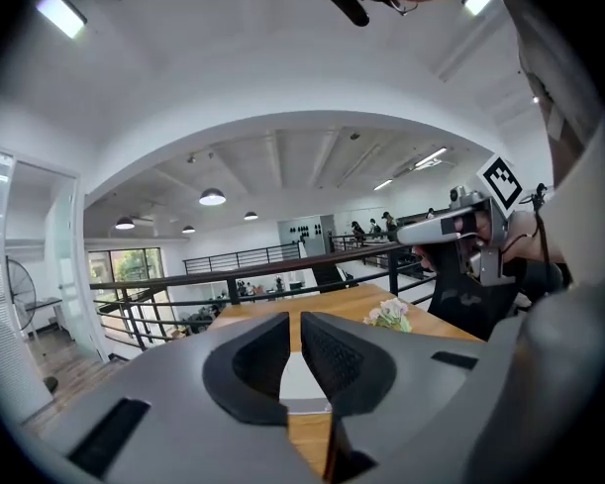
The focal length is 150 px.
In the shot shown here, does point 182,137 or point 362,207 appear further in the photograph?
point 362,207

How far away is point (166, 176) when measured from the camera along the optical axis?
295.7 centimetres

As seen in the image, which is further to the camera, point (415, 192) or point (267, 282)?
point (267, 282)

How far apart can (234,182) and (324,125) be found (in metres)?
4.637

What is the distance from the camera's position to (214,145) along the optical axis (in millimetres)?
2803

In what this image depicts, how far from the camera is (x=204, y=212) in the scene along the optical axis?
6227 mm

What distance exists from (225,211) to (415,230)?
7362mm

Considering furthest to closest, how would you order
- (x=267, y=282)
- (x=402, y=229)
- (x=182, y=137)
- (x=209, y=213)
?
(x=267, y=282) > (x=209, y=213) > (x=182, y=137) > (x=402, y=229)

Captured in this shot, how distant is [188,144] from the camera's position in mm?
982

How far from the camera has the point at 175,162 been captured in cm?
274.2

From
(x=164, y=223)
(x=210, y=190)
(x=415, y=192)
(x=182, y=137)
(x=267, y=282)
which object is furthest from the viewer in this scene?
(x=267, y=282)

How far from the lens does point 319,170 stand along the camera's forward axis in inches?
204.94

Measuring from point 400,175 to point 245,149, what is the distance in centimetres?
565.2

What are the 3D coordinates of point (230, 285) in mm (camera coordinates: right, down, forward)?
(-532, 326, 1012)

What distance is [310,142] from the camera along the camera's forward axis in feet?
11.757

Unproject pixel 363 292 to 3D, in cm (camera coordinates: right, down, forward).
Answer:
(39.0, 32.1, 88.8)

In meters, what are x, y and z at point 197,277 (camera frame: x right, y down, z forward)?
(-0.814, 0.283, 0.997)

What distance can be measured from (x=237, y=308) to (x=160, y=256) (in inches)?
287.97

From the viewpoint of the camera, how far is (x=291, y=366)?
12.49 inches

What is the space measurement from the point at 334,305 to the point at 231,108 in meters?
1.685

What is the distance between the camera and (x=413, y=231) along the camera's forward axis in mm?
164

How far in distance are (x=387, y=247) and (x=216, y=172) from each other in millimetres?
4833
